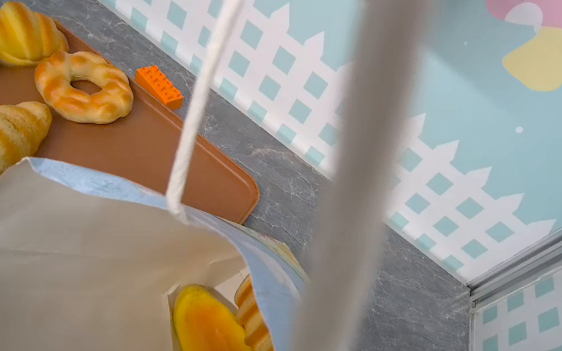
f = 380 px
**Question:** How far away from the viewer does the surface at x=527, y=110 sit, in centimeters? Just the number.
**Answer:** 48.6

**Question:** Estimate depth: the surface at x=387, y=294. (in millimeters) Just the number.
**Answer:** 515

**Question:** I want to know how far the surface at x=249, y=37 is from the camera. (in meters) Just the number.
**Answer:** 0.588

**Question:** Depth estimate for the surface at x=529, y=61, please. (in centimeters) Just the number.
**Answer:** 46.1

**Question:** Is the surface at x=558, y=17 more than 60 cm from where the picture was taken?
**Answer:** No.

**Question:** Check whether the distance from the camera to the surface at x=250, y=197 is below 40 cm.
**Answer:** No.

